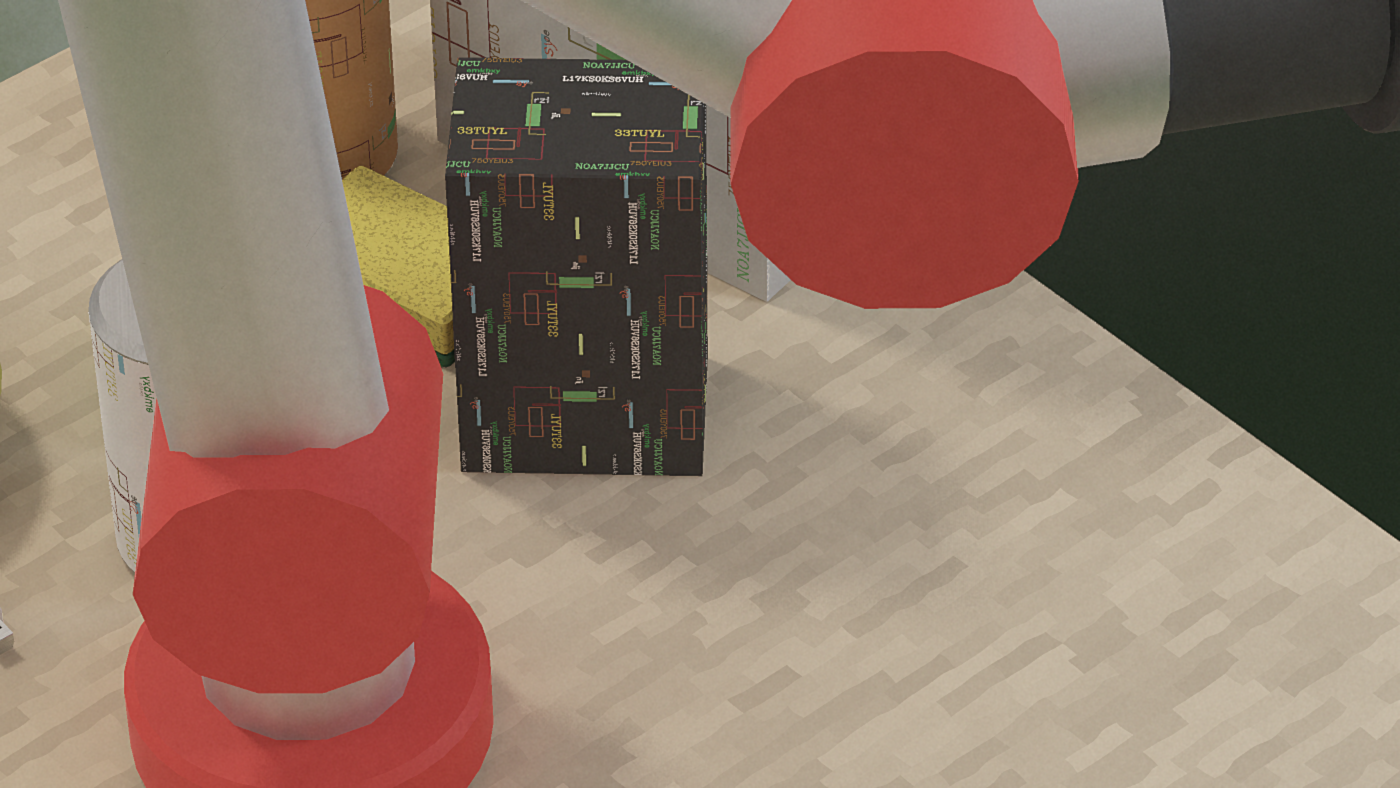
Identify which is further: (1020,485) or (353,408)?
(1020,485)

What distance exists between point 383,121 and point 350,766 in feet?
1.147

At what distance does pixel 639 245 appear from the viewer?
179.9 centimetres

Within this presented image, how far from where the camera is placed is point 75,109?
2.037 meters

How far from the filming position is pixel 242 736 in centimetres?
173.4

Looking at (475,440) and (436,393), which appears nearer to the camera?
(436,393)

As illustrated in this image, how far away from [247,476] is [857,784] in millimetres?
266

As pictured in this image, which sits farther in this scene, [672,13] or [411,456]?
[411,456]

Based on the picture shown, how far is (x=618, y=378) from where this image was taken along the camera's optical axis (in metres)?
1.844

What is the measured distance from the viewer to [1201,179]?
2263 millimetres

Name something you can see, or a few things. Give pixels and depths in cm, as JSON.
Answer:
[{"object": "box", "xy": [577, 268], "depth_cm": 180.7}]

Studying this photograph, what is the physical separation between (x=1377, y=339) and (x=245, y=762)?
68.7cm

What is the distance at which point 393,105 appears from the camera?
6.528 ft

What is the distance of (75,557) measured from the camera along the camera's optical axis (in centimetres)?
184.8

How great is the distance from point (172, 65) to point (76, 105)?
1.709 ft

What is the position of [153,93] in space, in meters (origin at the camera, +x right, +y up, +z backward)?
(-0.168, 0.092, -1.534)

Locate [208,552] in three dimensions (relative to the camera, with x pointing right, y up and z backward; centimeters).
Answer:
(-16.2, -5.2, -164.7)

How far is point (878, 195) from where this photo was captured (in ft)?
4.681
